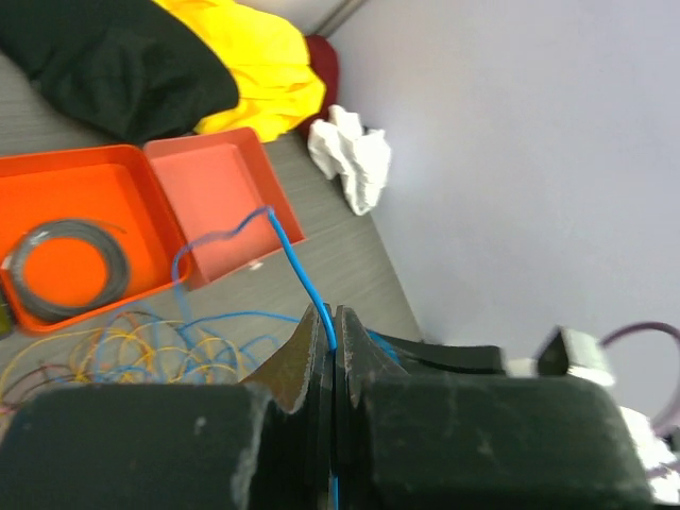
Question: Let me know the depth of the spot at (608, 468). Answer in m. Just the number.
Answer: 0.030

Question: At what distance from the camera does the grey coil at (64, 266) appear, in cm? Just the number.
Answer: 48.0

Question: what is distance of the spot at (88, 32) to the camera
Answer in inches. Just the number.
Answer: 19.9

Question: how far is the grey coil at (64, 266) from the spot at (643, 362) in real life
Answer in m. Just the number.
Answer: 0.864

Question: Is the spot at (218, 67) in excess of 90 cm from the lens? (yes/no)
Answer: No

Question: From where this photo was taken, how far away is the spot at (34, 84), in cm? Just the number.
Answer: 49.8

